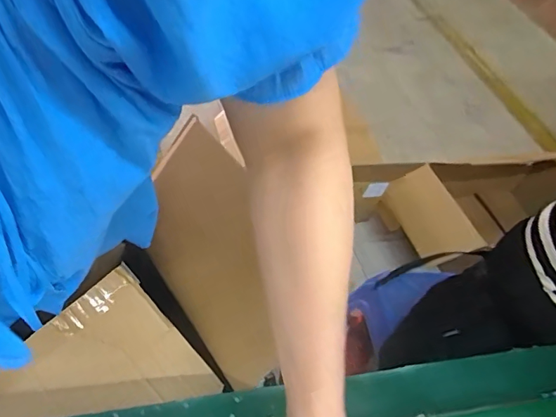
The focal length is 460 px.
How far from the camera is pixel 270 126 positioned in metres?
0.33

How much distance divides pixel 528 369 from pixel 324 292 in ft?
1.20

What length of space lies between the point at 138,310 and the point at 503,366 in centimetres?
41.2

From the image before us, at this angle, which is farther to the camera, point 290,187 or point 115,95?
point 290,187

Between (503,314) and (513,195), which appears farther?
(513,195)

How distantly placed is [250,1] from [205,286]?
1.206ft

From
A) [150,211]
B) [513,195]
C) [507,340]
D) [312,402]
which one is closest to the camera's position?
[312,402]

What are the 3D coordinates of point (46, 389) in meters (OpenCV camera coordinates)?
(-0.244, 0.191, 0.424)

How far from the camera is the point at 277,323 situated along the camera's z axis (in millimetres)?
335

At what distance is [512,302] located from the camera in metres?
0.71

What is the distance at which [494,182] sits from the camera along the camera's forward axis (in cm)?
185.0

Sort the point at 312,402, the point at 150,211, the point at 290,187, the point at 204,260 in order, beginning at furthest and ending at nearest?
the point at 204,260, the point at 150,211, the point at 290,187, the point at 312,402

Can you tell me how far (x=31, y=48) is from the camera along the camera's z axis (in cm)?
16.5

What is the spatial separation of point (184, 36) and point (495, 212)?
1811 millimetres

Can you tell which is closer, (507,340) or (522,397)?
(522,397)

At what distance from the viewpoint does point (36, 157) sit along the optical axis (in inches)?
7.63

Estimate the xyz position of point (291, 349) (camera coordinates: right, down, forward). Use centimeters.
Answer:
(0.7, 10.0, 32.0)

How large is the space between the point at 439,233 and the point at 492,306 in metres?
0.72

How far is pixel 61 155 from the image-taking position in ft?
0.65

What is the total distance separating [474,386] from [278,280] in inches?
12.60

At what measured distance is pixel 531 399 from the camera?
540mm

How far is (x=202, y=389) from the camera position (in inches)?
18.86

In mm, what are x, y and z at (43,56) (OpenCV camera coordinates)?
(-92, -59, 169)
